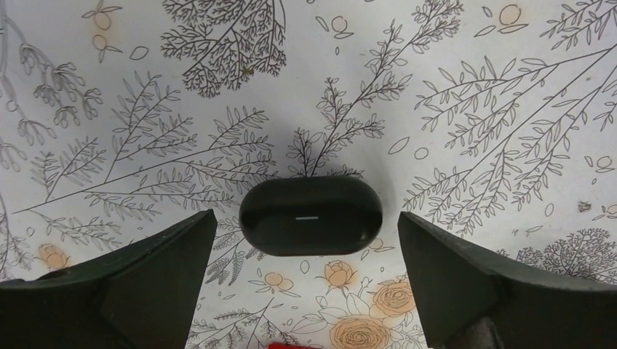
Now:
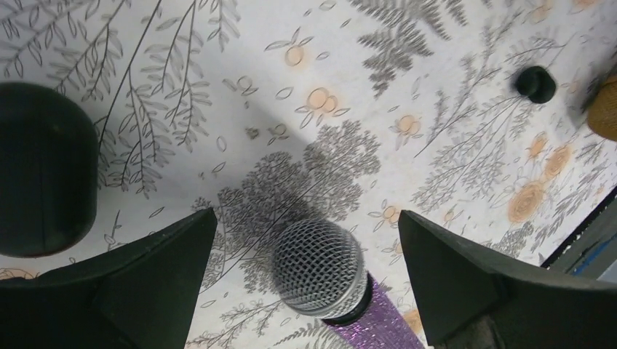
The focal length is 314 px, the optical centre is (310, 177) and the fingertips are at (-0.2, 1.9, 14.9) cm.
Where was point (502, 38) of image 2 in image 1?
out of view
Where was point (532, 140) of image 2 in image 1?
out of view
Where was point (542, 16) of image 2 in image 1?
out of view
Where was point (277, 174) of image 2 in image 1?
[584, 247]
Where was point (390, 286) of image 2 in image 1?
out of view
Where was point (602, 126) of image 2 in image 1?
out of view
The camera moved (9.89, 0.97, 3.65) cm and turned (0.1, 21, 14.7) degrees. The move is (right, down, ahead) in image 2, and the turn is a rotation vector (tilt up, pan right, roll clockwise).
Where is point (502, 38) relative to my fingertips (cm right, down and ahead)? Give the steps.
Same point in image 1: out of view, so can't triangulate
Depth by eye ≈ 18.6 cm
Right of the camera ≈ 11.6 cm
Down from the camera ≈ -8.4 cm
From the fingertips = (right, down, depth) - fingertips = (11.6, -8.4, 18.6) - (-0.2, 1.9, 14.9) = (11.8, -10.3, 3.7) cm
Between the fingers? no
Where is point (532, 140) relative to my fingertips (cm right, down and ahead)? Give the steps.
Same point in image 1: out of view, so can't triangulate
Depth by eye ≈ 23.7 cm
Right of the camera ≈ 17.0 cm
Down from the camera ≈ -2.8 cm
From the fingertips = (right, down, depth) - fingertips = (17.0, -2.8, 23.7) - (-0.2, 1.9, 14.9) = (17.2, -4.7, 8.8) cm
Between the fingers? no
